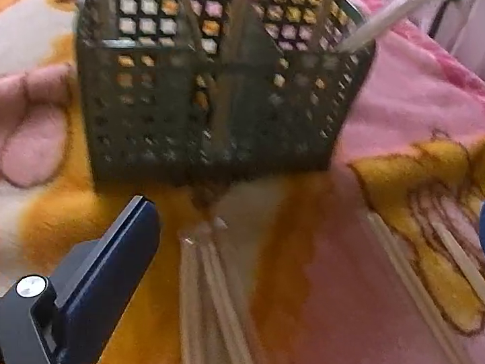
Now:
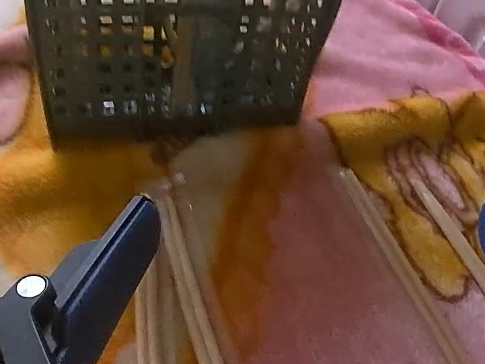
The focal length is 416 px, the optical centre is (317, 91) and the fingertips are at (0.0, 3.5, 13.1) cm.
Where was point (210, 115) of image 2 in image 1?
[246, 161]
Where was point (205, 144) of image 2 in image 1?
[242, 190]
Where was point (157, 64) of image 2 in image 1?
[197, 113]
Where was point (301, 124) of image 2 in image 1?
[332, 169]
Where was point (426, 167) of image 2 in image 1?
[447, 209]
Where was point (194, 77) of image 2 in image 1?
[232, 125]
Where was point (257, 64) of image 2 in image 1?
[292, 114]
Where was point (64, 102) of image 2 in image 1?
[107, 148]
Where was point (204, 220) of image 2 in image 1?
[243, 262]
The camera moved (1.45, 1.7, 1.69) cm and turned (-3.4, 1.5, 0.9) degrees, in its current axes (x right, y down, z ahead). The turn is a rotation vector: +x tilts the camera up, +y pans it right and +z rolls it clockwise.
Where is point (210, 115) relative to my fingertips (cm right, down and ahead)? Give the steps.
Match in image 1: (246, 161)
Lens distortion: too large to triangulate
Depth ≈ 26.3 cm
Right of the camera = (x - centre x) · depth / focal length = (210 - 317) · 26.3 / 416 = -6.8 cm
Down from the camera = (y - centre y) · depth / focal length = (115 - 91) · 26.3 / 416 = 1.5 cm
Offset = (right, down, depth) - fingertips = (-6.8, 1.5, 26.3) - (0.0, 3.5, 13.1) = (-6.8, -2.0, 13.2) cm
Between the fingers? no
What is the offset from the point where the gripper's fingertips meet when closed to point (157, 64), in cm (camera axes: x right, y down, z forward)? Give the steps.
Match in image 1: (197, 113)
Lens distortion: too large to triangulate
Depth ≈ 22.3 cm
Right of the camera ≈ -9.1 cm
Down from the camera ≈ -1.5 cm
Offset = (right, down, depth) - fingertips = (-9.1, -1.5, 22.3) - (0.0, 3.5, 13.1) = (-9.1, -5.0, 9.2) cm
Between the fingers? no
